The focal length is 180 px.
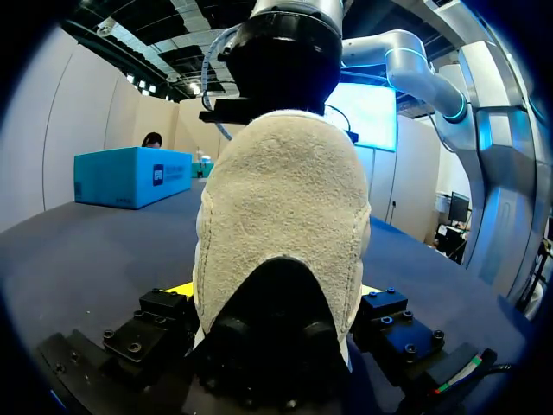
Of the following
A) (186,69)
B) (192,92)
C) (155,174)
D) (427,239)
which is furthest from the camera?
(192,92)

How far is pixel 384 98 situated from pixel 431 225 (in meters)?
2.005

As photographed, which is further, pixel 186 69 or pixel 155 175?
pixel 186 69

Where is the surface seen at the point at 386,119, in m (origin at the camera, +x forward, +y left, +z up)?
(1.266, -1.006, 0.827)

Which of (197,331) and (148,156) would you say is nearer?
(197,331)

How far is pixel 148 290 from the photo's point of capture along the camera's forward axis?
119 millimetres

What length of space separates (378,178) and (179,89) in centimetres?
534.8

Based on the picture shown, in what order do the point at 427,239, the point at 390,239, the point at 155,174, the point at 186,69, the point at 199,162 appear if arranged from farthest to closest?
the point at 186,69, the point at 427,239, the point at 199,162, the point at 155,174, the point at 390,239

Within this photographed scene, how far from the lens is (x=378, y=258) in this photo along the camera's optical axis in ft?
0.759

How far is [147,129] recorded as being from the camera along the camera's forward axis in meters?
1.887

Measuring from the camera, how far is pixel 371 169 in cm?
166.5

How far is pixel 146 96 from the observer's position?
167.7cm

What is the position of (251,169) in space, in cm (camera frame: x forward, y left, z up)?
(5.7, 0.8, 1.3)

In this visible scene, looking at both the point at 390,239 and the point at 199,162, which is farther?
the point at 199,162

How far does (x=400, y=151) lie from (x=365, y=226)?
2598mm

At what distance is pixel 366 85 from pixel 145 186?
1873mm

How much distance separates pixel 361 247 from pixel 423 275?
0.734 feet

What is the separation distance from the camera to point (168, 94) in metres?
3.675

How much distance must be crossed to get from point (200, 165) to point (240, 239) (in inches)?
73.55

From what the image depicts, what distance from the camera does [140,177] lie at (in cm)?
32.5

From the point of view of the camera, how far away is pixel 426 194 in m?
1.950

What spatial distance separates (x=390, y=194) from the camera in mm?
2060

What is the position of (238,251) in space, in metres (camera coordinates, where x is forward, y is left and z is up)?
(0.055, 0.011, -0.012)
